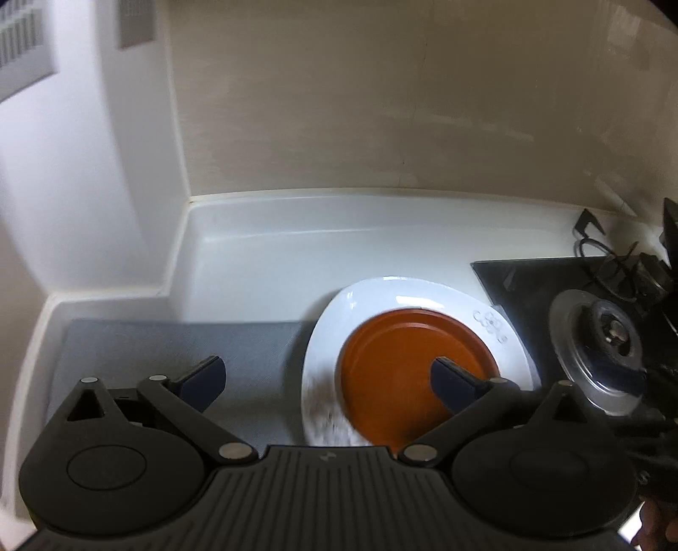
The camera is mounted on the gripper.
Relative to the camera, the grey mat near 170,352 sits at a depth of 10 inches.
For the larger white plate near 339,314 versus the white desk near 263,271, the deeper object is the white desk.
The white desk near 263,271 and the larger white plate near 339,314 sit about 5 inches from each other.
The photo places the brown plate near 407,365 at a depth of 10 inches.
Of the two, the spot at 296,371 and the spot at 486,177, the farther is the spot at 486,177.
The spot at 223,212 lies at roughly 14 inches from the camera.
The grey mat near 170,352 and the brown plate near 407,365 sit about 9 inches from each other.
